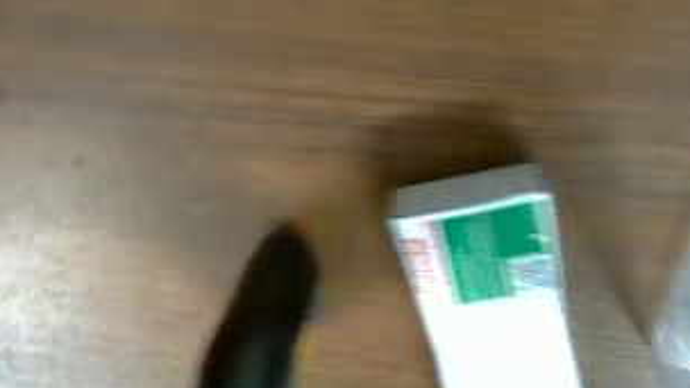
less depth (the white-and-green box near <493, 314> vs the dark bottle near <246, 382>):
The dark bottle
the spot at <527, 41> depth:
9.6 inches
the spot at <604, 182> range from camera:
10.3 inches
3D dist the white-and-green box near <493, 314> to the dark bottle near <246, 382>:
3.5 inches
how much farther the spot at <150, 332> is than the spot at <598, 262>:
1.6 inches
